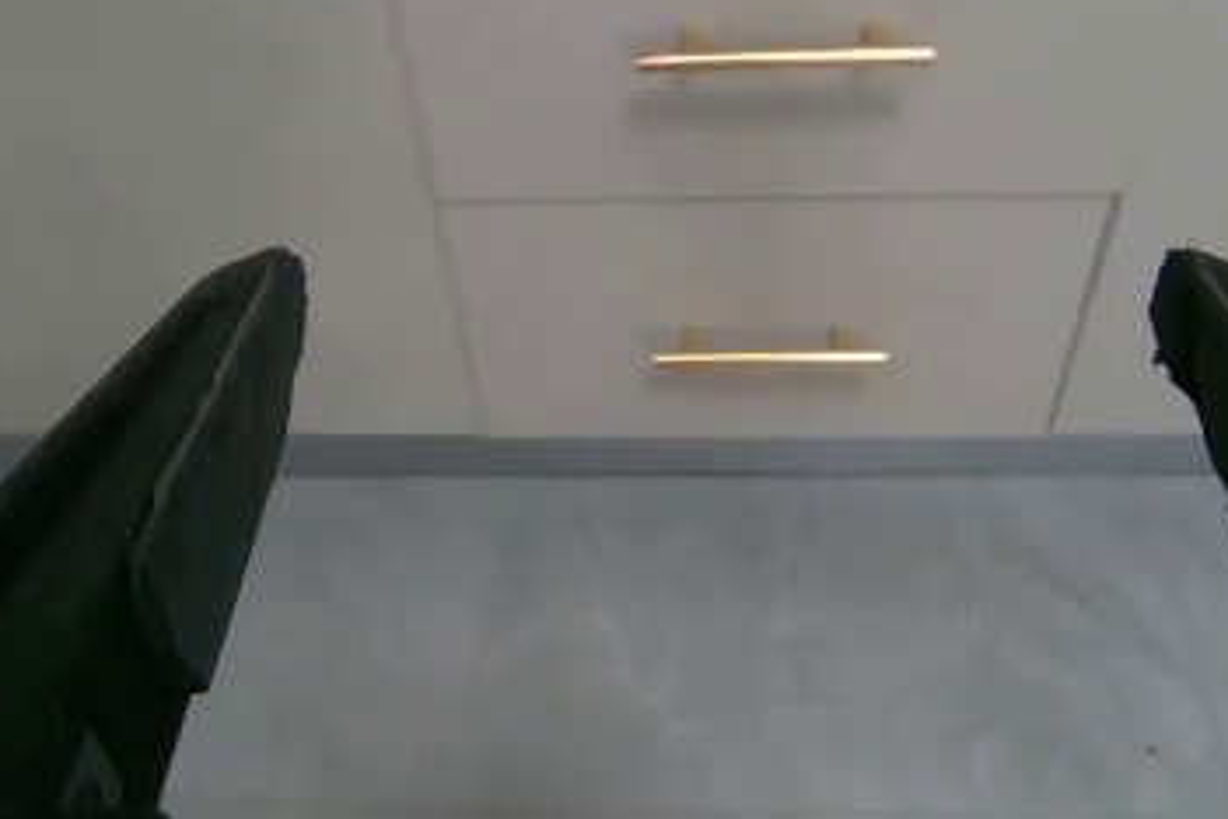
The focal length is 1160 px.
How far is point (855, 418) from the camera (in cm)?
83.4
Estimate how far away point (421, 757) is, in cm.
77.7
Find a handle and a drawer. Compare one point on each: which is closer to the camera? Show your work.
Handle: pixel (879, 50), depth ≈ 60.7 cm
Drawer: pixel (942, 278), depth ≈ 73.5 cm
Compare the depths: 60.7 < 73.5
Closer: handle
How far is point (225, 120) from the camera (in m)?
0.66
